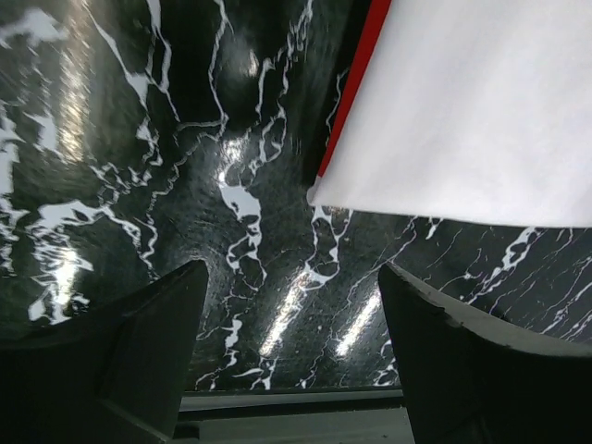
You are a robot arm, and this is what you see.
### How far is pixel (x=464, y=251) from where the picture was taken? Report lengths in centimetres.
It's 25.7 cm away.

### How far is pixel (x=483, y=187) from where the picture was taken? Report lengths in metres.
The camera is 0.190 m from pixel (x=483, y=187).

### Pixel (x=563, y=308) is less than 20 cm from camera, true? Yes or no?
no

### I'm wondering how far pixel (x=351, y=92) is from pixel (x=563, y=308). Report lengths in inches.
Straight line: 13.4 in.

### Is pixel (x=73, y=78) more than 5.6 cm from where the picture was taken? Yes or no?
yes

